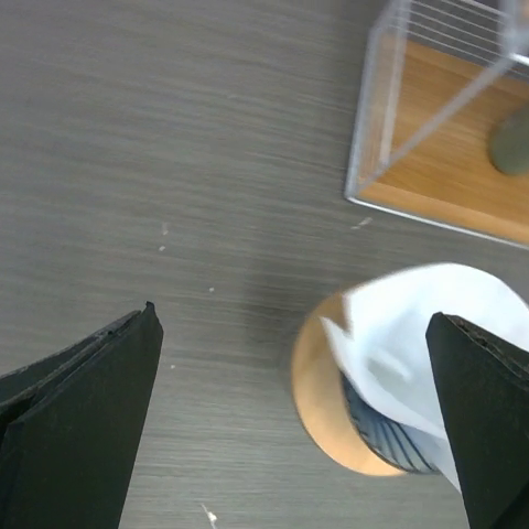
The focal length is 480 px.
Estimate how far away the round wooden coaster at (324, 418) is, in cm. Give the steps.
Actual size ~ 9.7 cm
Edges: (306, 318), (362, 473)
Apparent size = sqrt((362 - 306)**2 + (473 - 318)**2) = 165 px
Depth = focal length * actual size / apparent size = 480 * 9.7 / 165 = 28.2 cm
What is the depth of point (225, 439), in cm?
40.3
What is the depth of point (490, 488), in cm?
10.3
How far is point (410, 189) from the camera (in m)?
0.48
